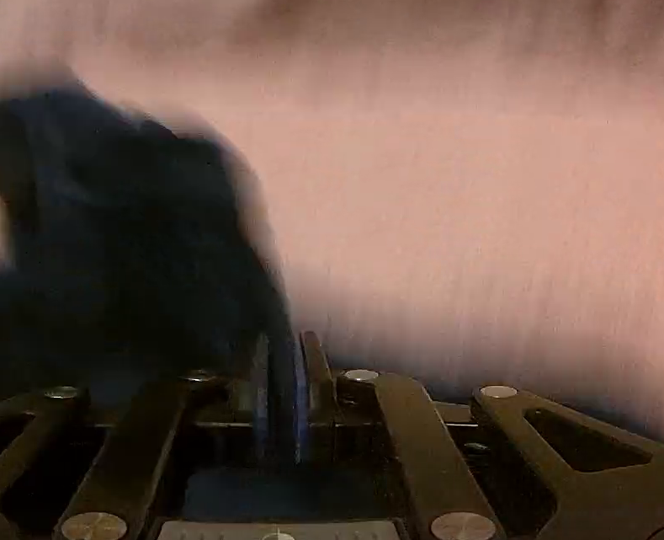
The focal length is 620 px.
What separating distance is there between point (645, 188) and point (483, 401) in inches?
8.02

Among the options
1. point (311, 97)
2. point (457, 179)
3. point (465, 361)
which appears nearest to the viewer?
point (465, 361)

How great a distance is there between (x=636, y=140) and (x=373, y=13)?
0.639 ft

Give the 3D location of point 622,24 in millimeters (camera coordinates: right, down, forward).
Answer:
(162, -127, 295)

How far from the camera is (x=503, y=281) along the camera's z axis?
0.828ft

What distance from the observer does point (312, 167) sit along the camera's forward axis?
0.327 meters

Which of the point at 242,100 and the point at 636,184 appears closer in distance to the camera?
the point at 636,184

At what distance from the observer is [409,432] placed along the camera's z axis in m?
0.083

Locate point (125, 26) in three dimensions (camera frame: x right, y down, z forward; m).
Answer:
(-0.172, -0.203, 0.477)

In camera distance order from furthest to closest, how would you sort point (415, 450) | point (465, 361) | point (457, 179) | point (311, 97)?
point (311, 97), point (457, 179), point (465, 361), point (415, 450)

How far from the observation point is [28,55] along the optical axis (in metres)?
0.528

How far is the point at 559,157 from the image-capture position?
275 mm

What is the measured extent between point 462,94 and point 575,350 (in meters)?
0.156

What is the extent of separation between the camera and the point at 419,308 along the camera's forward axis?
26.0 cm

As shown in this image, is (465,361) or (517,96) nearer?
(465,361)

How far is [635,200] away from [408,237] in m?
0.105

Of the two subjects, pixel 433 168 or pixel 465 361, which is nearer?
pixel 465 361

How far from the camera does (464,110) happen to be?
12.28 inches

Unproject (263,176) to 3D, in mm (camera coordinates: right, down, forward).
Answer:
(-37, -51, 336)

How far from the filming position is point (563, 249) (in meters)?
0.249

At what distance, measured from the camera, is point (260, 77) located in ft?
1.272

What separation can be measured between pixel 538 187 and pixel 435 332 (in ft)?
0.270

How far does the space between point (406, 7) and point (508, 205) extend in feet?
0.557
